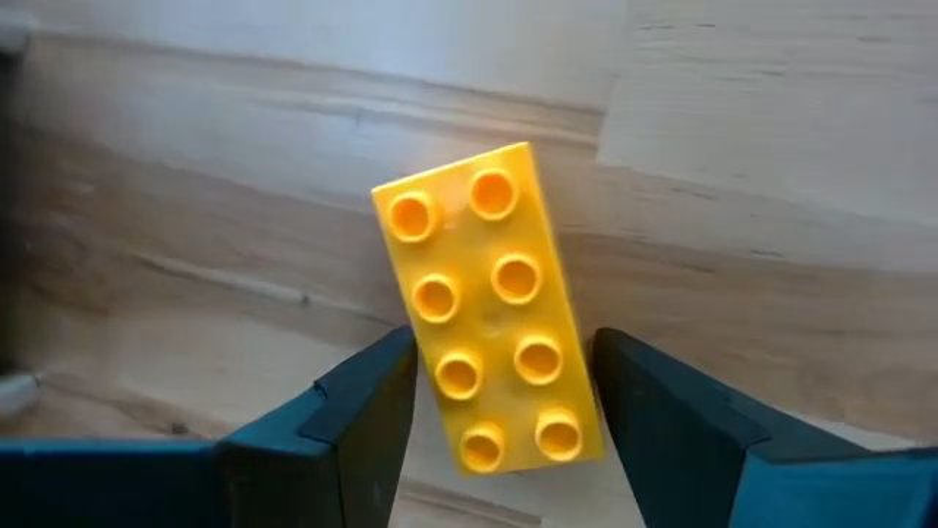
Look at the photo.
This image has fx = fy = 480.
> What depth does the camera see the eight-stud yellow block at (cm)? Digits only.
8.8
> What is the longest measurement of the eight-stud yellow block (cm)? Digits only.
6.1
> Find the true width of the eight-stud yellow block. Measure in cm. Digits only.
3.0
